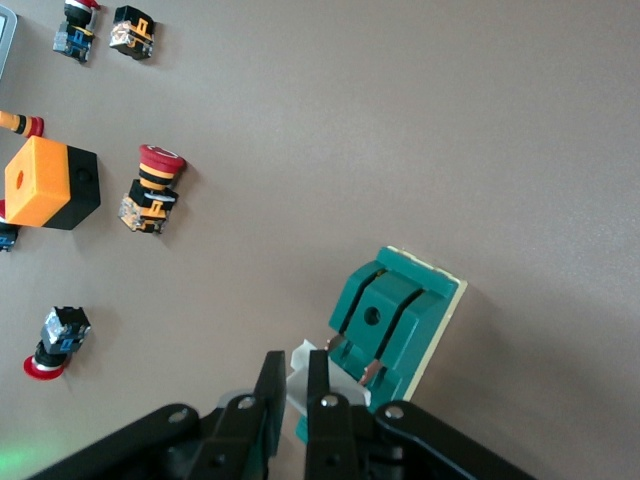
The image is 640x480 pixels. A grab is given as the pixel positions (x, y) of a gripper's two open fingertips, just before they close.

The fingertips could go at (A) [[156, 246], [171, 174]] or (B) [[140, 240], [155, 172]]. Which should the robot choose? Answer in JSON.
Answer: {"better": "B", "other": "finger_hits_object"}

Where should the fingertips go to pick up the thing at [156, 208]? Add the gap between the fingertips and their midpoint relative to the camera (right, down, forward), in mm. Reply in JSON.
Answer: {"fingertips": [[142, 233], [179, 148]], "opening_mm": 89, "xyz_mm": [-150, -46, 357]}

